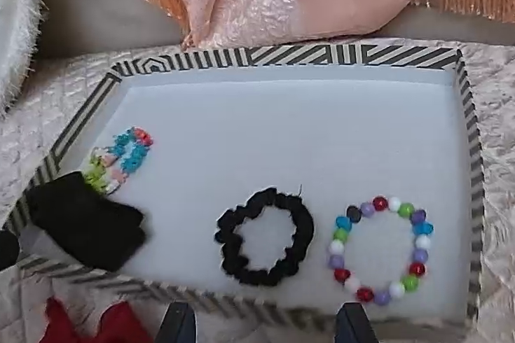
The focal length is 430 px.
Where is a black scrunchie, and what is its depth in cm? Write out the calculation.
Position in the image: (237, 264)
Edge pixels: (222, 267), (309, 213)
Apparent size = √((309 − 222)² + (267 − 213)²) = 102 px
Real size ≈ 6.3 cm
Depth = focal length × real size ÷ apparent size = 430 × 6.3 ÷ 102 = 26.6 cm
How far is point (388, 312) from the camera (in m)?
0.23
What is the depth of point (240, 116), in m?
0.36
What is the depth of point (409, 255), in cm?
24.5
